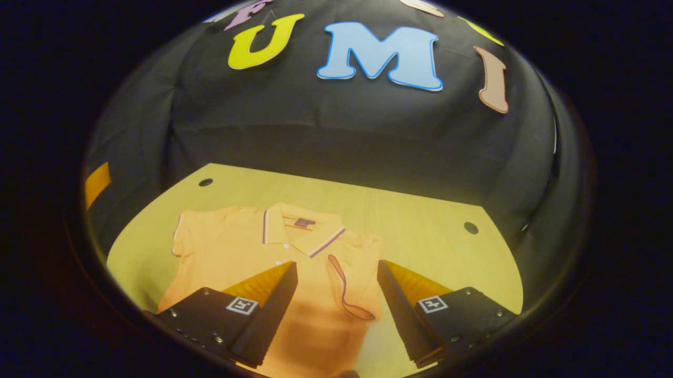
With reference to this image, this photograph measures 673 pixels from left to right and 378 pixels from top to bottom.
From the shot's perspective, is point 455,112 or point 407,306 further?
point 455,112

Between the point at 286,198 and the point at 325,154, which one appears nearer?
the point at 286,198

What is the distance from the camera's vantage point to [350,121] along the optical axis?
42.9cm

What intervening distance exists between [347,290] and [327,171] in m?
0.404

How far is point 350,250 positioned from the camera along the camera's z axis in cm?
28.1

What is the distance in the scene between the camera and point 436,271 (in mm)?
253

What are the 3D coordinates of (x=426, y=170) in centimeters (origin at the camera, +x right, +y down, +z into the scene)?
(27.2, -7.8, 45.7)

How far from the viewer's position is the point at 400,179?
492 millimetres

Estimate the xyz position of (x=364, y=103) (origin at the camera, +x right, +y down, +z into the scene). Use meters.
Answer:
(0.074, -0.278, 0.394)

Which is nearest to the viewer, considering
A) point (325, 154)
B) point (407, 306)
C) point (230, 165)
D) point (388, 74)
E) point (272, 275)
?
point (407, 306)

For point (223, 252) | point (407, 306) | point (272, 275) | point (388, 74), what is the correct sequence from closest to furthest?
point (407, 306)
point (272, 275)
point (223, 252)
point (388, 74)

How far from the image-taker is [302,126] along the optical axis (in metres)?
0.463

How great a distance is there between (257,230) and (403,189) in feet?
1.431

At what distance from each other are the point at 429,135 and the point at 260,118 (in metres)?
0.534

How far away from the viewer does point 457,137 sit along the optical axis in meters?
0.374

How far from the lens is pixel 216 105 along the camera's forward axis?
450 mm

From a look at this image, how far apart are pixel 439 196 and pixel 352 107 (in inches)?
16.65

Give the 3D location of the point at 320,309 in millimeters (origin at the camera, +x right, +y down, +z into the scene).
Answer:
(-24, 195, 191)

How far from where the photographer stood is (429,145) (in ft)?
1.362

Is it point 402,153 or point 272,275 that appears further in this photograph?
point 402,153

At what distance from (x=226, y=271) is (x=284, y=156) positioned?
1.409ft

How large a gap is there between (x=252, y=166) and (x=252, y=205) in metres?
0.263

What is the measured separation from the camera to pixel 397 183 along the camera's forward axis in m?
0.500
